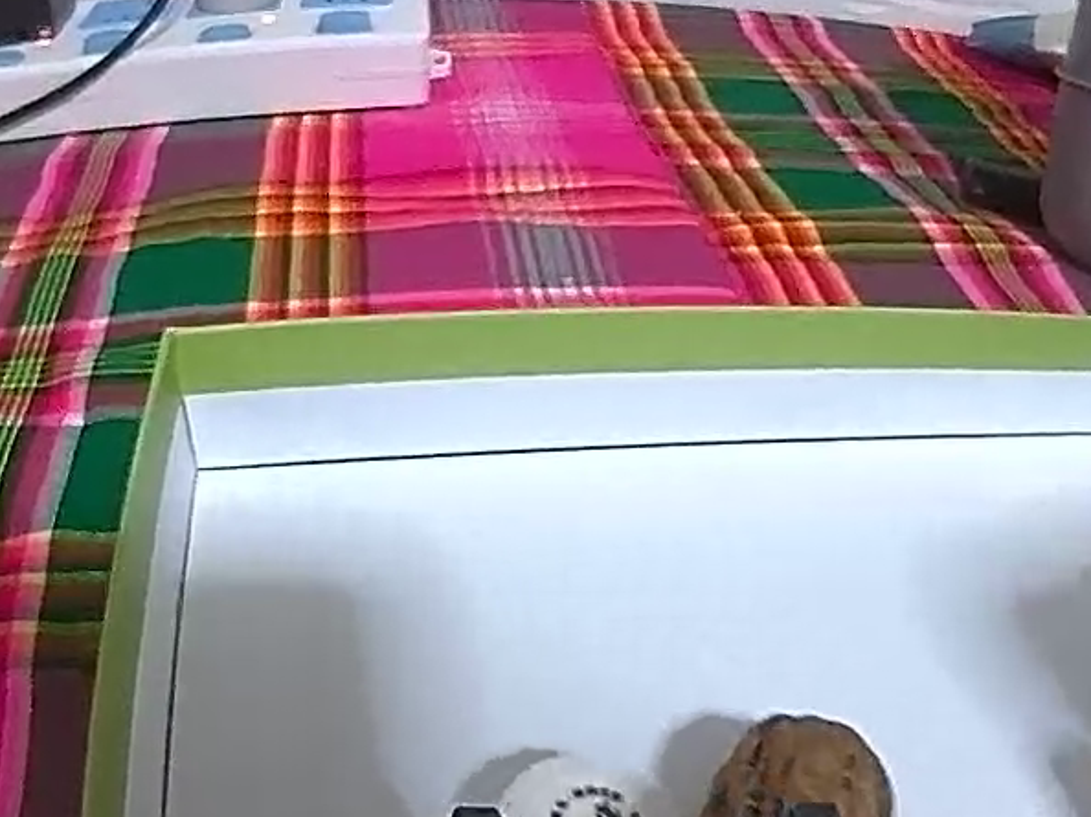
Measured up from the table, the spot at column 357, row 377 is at 24 mm.
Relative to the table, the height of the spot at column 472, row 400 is 17 mm.
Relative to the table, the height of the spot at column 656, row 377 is 22 mm.
